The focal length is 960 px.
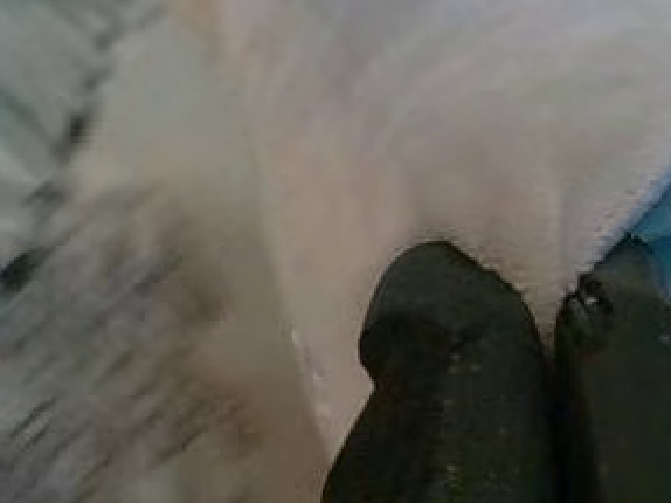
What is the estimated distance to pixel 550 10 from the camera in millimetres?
131

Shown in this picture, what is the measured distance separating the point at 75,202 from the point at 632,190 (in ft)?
0.78

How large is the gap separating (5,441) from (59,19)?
0.22 m

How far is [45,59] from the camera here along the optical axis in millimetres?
355

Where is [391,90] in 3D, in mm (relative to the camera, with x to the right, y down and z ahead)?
(9, -25, 146)

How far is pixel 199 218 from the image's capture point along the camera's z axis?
0.34 meters

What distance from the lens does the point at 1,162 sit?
288mm

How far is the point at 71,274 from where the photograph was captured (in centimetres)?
26.9

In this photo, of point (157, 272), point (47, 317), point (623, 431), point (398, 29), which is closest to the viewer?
point (623, 431)

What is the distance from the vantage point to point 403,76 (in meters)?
0.14

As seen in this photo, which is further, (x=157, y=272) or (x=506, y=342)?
(x=157, y=272)

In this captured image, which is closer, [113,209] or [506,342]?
[506,342]

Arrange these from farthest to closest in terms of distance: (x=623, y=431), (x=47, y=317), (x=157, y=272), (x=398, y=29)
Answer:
(x=157, y=272) → (x=47, y=317) → (x=398, y=29) → (x=623, y=431)

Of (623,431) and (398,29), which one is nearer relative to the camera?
(623,431)

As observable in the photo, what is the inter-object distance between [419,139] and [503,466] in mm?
65

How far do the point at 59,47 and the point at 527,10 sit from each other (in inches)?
10.75

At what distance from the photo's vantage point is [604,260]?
82mm

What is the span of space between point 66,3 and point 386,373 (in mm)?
366

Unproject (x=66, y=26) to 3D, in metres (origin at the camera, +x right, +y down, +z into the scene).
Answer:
(-0.105, -0.089, 0.389)

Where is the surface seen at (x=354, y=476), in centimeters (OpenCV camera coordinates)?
(0.1, 1.6, 6.7)

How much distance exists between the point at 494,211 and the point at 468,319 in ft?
0.06

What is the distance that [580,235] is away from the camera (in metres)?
0.08

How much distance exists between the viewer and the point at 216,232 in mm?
340
